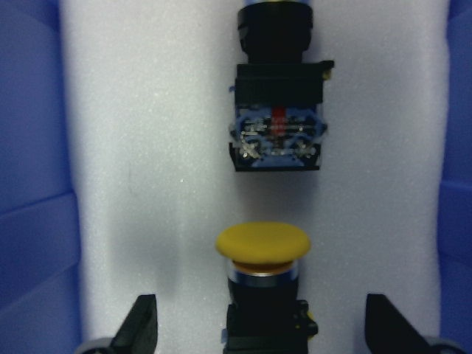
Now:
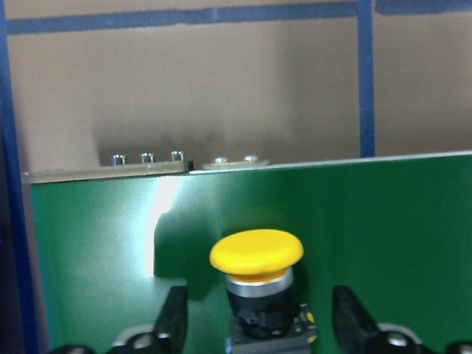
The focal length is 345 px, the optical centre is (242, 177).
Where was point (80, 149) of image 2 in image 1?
out of view
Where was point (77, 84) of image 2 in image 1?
out of view
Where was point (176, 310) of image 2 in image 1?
on the gripper
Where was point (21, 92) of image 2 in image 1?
out of view
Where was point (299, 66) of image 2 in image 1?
out of view
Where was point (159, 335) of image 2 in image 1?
on the gripper
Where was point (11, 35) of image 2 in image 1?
out of view
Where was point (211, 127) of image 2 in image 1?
out of view
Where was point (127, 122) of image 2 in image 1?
out of view
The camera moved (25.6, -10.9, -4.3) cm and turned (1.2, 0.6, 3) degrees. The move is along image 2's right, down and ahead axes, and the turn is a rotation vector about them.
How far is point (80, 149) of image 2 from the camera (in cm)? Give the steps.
In image 1: out of view, so can't triangulate
Depth ≈ 23.1 cm
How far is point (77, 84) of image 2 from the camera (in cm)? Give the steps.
In image 1: out of view, so can't triangulate
Depth ≈ 22.5 cm
